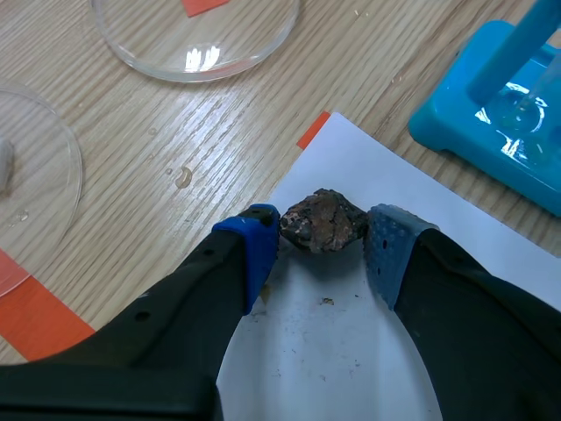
ok so pixel column 532, row 145 and pixel column 121, row 358, which one is further away from the camera in this shot
Answer:
Pixel column 532, row 145.
Quick one: depth of the white paper at column 351, row 351 in centimeters?
Answer:
Approx. 11 centimetres.
What's the distance between the white paper at column 351, row 351 and the rough brown mineral at column 323, row 220 in centimeters?
Answer:
Approx. 4 centimetres.
How far back from the lens is pixel column 133, row 267 in centimeters?
Answer:
Approx. 12 centimetres.
